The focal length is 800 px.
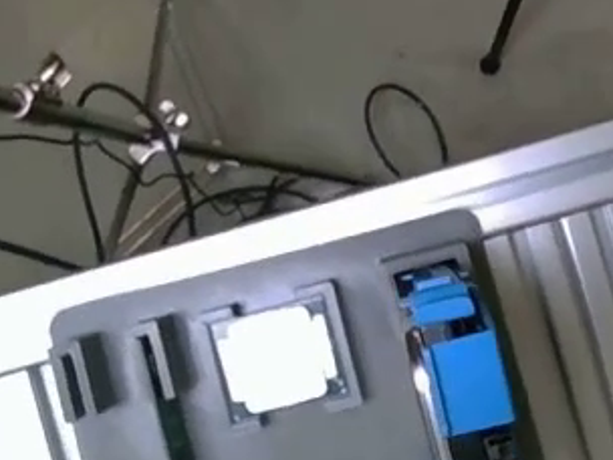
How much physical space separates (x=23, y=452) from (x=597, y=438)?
0.276 metres

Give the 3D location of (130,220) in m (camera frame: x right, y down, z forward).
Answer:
(-0.252, -0.014, 1.184)

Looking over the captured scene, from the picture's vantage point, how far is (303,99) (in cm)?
124.0

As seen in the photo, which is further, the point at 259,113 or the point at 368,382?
the point at 259,113

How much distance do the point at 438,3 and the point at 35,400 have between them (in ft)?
3.222

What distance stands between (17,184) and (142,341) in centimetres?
101.9

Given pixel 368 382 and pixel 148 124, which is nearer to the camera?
pixel 368 382

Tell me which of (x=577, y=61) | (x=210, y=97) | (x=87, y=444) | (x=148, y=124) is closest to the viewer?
(x=87, y=444)

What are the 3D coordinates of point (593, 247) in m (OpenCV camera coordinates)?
(0.136, 0.008, 0.365)

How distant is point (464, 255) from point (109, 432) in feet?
0.624

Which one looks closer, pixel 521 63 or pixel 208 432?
pixel 208 432

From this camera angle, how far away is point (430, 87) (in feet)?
3.984

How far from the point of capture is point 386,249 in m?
0.373

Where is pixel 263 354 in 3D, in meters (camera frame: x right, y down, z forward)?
(-0.019, 0.056, 0.367)

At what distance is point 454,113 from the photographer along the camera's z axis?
3.966 feet

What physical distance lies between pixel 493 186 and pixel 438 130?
33.78 inches

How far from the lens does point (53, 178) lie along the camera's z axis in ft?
4.251

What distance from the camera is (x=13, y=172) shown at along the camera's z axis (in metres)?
1.306

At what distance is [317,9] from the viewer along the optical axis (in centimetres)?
124.0

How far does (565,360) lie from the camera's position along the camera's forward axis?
1.207ft

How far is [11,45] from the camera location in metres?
1.311

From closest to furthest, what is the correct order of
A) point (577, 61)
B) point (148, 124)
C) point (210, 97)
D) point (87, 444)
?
point (87, 444) < point (148, 124) < point (577, 61) < point (210, 97)

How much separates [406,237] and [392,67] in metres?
0.893
